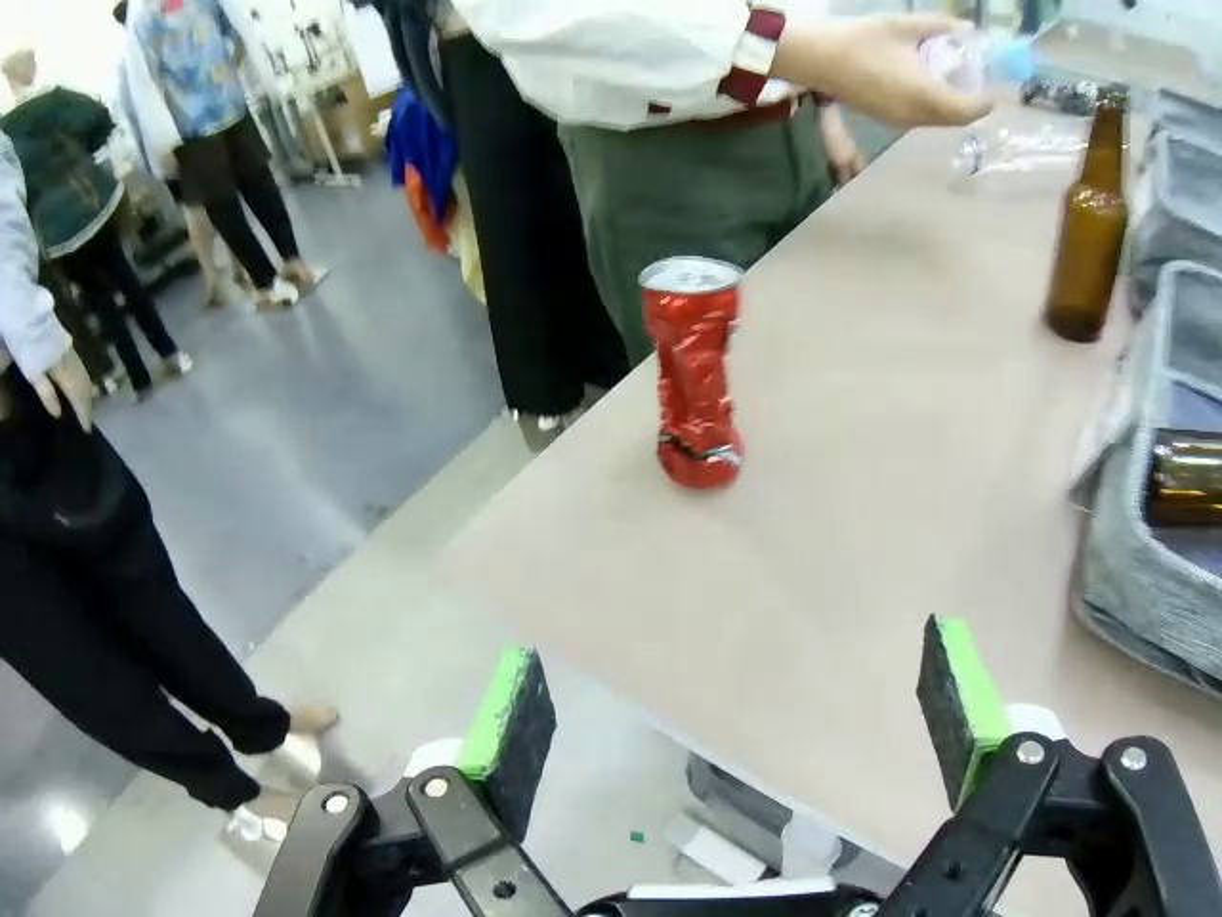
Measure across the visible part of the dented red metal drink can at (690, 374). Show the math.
Real size ≈ 13.1 cm
Endpoints: (690, 256), (690, 488)
Size in pixels = 488 − 256 = 232 px
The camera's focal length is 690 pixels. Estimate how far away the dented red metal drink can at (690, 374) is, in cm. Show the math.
Distance = focal length × real size / size in pixels = 690 × 13.1 / 232 = 39.0 cm
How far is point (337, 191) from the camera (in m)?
4.013
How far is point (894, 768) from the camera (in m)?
0.268
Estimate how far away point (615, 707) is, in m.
1.234
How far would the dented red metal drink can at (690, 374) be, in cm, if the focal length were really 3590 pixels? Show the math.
Distance = focal length × real size / size in pixels = 3590 × 13.1 / 232 = 202.7 cm
